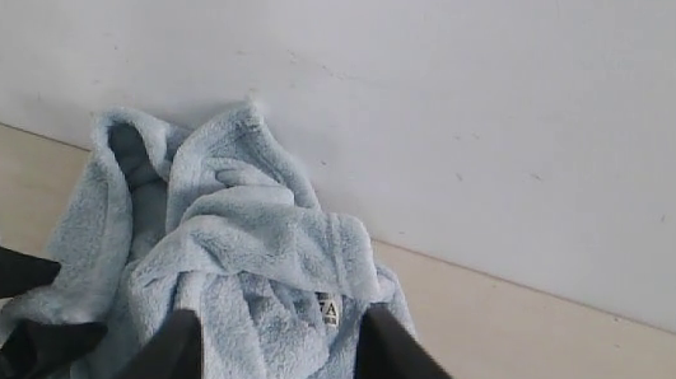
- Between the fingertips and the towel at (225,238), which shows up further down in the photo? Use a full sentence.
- The fingertips are further down in the photo.
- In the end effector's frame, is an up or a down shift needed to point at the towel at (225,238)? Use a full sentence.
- For pointing at the towel at (225,238), the required vertical shift in the tool frame is down.
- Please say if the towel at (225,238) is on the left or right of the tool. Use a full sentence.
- With the gripper as reference, the towel at (225,238) sits to the left.
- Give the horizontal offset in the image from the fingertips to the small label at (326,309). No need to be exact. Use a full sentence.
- The horizontal offset in the image from the tool tip to the small label at (326,309) is 31 mm to the right.
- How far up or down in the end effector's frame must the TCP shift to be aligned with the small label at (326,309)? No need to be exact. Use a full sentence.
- For the arm to point straight at the small label at (326,309), its up/down shift in the gripper's frame is 153 mm down.
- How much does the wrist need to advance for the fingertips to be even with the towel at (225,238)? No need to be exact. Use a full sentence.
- The forward offset of the towel at (225,238) from the gripper's fingertips along the tool axis is 232 mm.
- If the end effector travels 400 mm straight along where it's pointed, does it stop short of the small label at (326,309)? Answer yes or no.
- no
